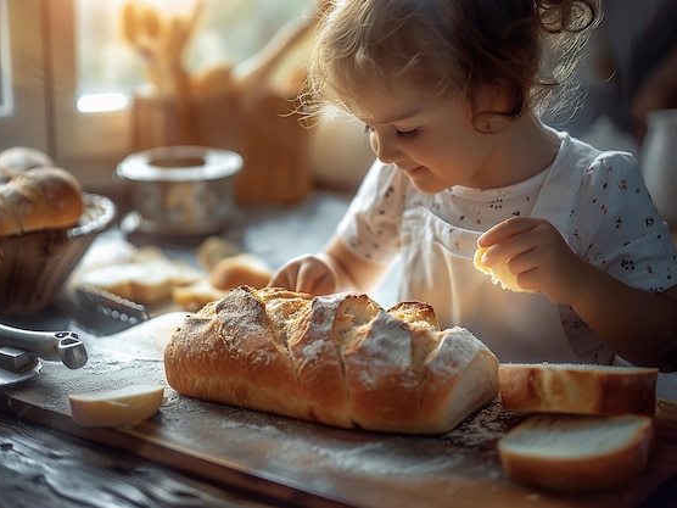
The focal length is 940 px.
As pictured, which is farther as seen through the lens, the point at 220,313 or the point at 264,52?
the point at 264,52

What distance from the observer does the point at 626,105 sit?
2.08m

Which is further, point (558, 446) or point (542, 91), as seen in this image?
point (542, 91)

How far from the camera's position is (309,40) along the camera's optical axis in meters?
2.06

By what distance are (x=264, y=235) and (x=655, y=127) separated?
81 centimetres

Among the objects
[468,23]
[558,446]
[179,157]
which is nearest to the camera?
[558,446]

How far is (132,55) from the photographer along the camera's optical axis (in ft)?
6.66

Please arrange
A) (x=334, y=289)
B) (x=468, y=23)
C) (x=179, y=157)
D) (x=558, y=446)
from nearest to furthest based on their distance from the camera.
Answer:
(x=558, y=446) → (x=468, y=23) → (x=334, y=289) → (x=179, y=157)

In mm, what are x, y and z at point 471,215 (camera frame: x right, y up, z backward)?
(176, 51, -1237)

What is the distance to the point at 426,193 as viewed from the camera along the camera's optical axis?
1.15 m

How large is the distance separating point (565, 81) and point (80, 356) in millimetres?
650

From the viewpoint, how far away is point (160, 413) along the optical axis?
94 centimetres

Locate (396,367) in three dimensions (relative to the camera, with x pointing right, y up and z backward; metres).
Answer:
(0.05, -0.11, -0.87)

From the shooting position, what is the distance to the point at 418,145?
41.0 inches

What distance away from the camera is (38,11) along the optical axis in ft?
5.96

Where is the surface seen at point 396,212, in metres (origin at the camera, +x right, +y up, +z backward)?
(0.08, 0.06, -1.35)

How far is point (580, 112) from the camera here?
2.05 m

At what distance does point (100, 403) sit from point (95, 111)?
46.8 inches

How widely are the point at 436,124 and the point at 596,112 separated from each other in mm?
1158

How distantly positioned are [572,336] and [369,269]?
33cm

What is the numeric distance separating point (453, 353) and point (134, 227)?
1.06 m

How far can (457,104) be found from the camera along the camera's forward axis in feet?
3.38

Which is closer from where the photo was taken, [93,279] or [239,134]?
[93,279]
